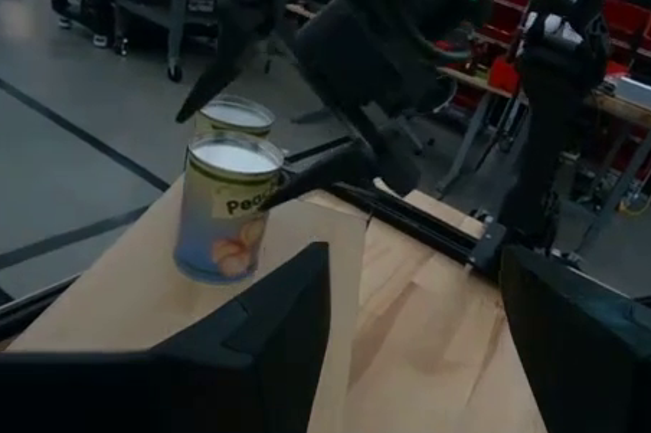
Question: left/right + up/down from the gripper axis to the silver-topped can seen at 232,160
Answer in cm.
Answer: 11.5 cm left, 3.7 cm down.

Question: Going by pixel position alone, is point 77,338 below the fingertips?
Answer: Yes.

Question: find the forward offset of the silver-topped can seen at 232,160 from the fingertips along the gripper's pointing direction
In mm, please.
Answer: 215 mm.

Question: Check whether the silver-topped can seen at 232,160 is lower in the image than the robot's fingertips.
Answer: No.

